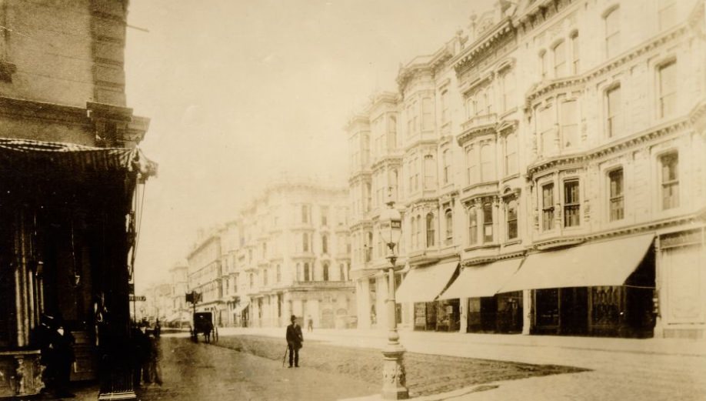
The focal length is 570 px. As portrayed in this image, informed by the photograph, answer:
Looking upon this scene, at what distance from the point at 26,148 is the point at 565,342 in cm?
1354

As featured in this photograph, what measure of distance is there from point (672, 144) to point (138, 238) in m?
10.7

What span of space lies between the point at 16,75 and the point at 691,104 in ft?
39.7

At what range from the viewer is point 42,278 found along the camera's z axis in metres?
8.37

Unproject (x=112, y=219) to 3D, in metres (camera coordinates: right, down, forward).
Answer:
(-3.23, 0.26, 7.62)

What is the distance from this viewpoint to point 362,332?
27.9m

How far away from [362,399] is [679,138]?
27.4 ft

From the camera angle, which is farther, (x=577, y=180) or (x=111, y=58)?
(x=577, y=180)

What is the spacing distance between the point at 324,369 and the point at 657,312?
299 inches

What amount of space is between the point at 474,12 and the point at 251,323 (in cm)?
1858

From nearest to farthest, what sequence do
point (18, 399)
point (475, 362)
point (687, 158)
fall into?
point (18, 399) → point (687, 158) → point (475, 362)

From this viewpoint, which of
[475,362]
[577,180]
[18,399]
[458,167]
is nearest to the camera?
[18,399]

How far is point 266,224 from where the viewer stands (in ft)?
69.3

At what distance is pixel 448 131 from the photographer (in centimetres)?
2294

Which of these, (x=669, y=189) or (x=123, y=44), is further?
(x=669, y=189)

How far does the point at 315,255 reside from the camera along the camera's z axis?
26.0 metres

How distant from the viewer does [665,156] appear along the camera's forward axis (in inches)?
479

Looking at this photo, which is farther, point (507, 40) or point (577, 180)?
point (507, 40)

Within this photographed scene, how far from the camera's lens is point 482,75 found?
20047 millimetres

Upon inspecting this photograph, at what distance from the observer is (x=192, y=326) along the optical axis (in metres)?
29.1

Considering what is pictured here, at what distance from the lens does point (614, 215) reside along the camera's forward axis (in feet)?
46.6

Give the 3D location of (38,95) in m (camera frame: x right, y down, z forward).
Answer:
(-5.15, -1.71, 9.28)

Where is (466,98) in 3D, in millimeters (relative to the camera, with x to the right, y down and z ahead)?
(4272, -3823, 21328)
